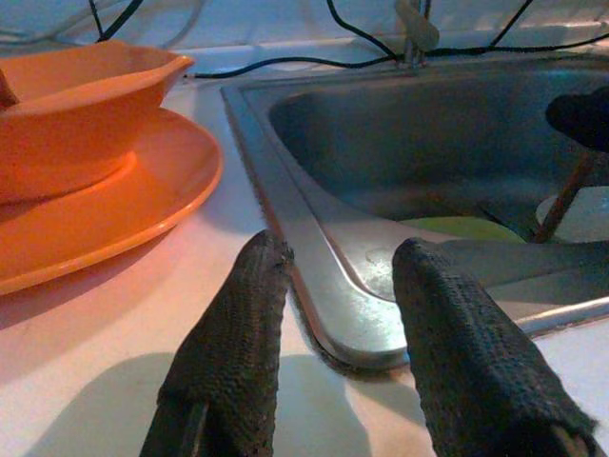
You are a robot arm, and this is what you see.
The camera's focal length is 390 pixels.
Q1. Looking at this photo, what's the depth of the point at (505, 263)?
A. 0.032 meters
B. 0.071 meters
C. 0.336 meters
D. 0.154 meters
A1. D

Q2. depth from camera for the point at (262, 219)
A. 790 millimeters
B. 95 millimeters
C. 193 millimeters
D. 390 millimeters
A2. C

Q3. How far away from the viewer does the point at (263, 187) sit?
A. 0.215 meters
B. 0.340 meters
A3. A

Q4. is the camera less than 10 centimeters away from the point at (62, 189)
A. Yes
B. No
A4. B

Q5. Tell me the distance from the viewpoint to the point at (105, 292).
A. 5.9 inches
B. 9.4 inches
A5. A

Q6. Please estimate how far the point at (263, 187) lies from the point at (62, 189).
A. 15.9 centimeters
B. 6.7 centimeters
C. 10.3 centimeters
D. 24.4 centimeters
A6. C

